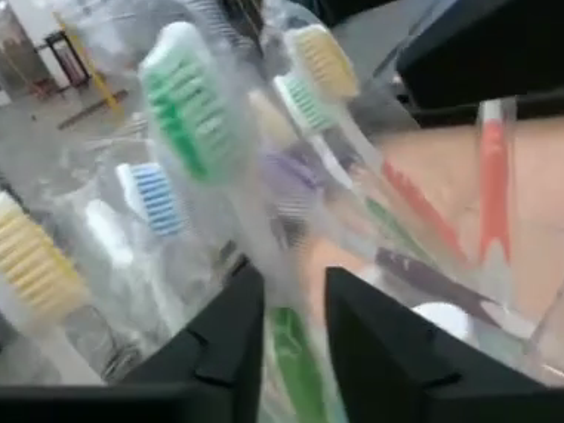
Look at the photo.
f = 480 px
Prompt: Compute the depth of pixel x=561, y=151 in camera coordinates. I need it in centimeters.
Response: Pixel x=561, y=151 sits about 35.4cm away.

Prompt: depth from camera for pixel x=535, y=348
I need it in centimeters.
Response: 23.4cm or so.

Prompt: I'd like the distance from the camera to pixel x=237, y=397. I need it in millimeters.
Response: 60mm.

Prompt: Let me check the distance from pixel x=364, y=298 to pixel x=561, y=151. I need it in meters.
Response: 0.328m or so.

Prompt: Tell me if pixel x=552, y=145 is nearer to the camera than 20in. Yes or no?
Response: Yes

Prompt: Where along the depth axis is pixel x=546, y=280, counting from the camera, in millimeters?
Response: The camera is 266mm from pixel x=546, y=280.

